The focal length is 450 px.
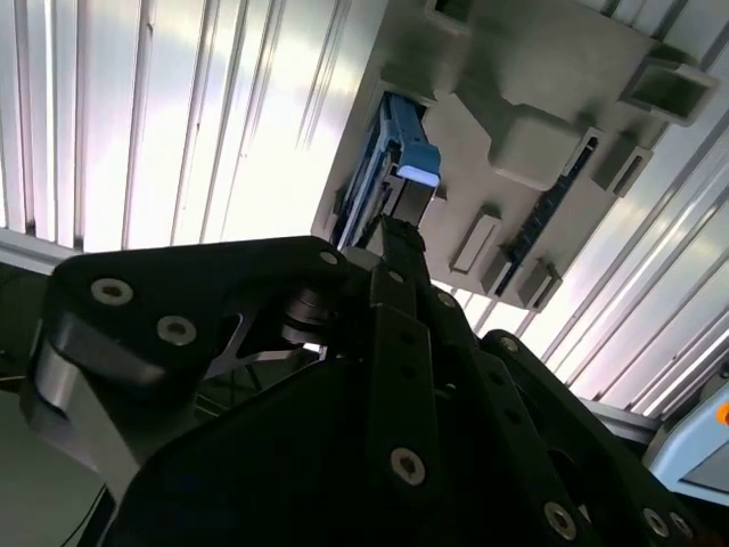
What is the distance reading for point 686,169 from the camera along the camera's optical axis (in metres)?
0.34

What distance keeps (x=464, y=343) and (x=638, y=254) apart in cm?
34.0

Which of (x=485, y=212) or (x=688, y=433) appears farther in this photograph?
(x=688, y=433)

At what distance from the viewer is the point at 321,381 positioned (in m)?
0.08

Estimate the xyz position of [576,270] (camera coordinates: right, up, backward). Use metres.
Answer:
(0.184, 0.001, -0.387)

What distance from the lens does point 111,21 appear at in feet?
0.97

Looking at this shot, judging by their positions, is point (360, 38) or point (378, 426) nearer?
point (378, 426)

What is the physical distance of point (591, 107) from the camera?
1.012 ft

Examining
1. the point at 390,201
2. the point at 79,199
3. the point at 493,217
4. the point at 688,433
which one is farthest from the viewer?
the point at 688,433

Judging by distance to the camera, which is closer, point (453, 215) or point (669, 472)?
point (453, 215)

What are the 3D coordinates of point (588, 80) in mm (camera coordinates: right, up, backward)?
(151, 128, -300)

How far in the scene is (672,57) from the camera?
0.29 m

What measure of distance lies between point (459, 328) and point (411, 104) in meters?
0.19

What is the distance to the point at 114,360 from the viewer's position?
0.07 m

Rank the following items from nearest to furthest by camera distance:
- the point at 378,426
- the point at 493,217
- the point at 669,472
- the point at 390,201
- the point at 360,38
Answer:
the point at 378,426
the point at 390,201
the point at 360,38
the point at 493,217
the point at 669,472

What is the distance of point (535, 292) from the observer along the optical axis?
363 millimetres

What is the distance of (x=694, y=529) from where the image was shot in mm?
81

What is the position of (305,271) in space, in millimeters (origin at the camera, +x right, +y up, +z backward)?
(-13, 0, -103)

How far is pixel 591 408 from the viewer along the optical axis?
0.48 meters

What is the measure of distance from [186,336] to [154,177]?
32.4 centimetres

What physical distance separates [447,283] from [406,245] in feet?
0.79

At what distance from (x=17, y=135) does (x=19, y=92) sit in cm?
3.3

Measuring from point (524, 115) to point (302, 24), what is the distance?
7.20 inches
